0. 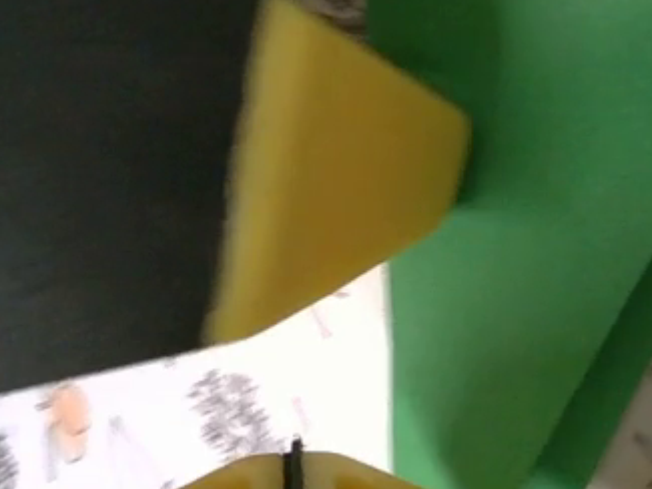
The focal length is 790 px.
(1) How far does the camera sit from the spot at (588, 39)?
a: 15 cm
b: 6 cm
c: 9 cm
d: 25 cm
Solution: c: 9 cm
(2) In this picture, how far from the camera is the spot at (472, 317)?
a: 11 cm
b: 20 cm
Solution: a: 11 cm
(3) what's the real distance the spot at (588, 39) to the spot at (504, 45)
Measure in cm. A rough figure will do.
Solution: 1 cm.
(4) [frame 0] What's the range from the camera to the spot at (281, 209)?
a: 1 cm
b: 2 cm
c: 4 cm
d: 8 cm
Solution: d: 8 cm
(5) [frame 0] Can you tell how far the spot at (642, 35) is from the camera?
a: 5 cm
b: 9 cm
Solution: b: 9 cm
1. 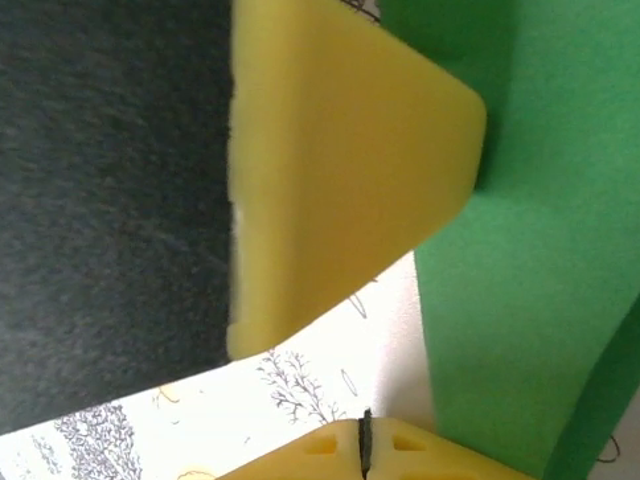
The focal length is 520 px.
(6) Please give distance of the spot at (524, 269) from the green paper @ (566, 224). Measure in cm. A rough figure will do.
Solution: 1 cm.
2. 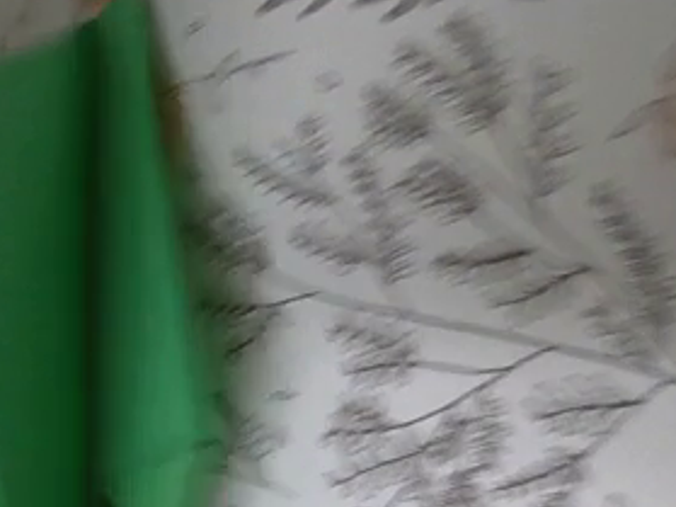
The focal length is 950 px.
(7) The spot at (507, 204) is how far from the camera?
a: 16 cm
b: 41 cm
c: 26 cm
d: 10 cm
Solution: a: 16 cm
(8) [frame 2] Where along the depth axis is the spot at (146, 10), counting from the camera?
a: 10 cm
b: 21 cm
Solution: b: 21 cm
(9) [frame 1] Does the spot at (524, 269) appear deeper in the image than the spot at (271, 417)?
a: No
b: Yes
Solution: a: No
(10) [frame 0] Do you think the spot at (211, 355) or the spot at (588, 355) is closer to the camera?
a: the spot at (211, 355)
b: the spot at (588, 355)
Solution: b: the spot at (588, 355)
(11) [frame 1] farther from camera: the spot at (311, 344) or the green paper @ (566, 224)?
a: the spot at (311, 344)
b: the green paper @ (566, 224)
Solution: a: the spot at (311, 344)
